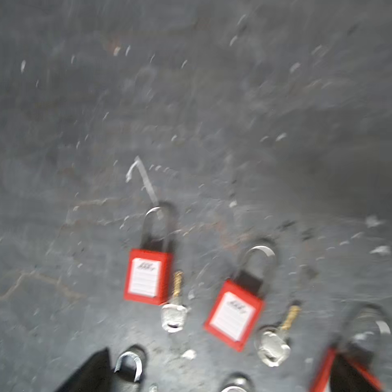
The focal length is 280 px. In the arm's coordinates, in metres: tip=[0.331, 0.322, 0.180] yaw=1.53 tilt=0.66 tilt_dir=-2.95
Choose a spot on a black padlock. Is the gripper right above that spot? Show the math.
Black padlock: pixel (127, 383)
Where the gripper would land: (248, 302)
Gap right in the picture ≈ -0.115 m
Gap up in the picture ≈ -0.072 m
Picture right, in the arm's axes = (cos(yaw), sin(yaw)) = (cos(1.53), sin(1.53)) = (0.041, 0.999)
Picture up, in the arm's axes = (-sin(yaw), cos(yaw)) = (-0.999, 0.041)
Move = gap right × picture right + gap up × picture up = -0.115 × (0.041, 0.999) + (-0.072) × (-0.999, 0.041) = (0.067, -0.118) m
Target = tip + move = (0.331, 0.322) + (0.067, -0.118) = (0.398, 0.204) m
Distance to move = √(0.067² + (-0.118)²) = 0.136 m
Lined up (within 0.02 m)? 0.136 ≥ 0.02, so no
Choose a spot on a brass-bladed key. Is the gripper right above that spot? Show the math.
Brass-bladed key: pixel (275, 336)
Where the gripper would land: (248, 302)
Gap right in the picture ≈ 0.023 m
Gap up in the picture ≈ -0.030 m
Picture right, in the arm's axes = (cos(yaw), sin(yaw)) = (cos(1.53), sin(1.53)) = (0.041, 0.999)
Picture up, in the arm's axes = (-sin(yaw), cos(yaw)) = (-0.999, 0.041)
Move = gap right × picture right + gap up × picture up = 0.023 × (0.041, 0.999) + (-0.030) × (-0.999, 0.041) = (0.031, 0.022) m
Target = tip + move = (0.331, 0.322) + (0.031, 0.022) = (0.362, 0.344) m
Distance to move = √(0.031² + 0.022²) = 0.038 m
Lined up (within 0.02 m)? 0.038 ≥ 0.02, so no
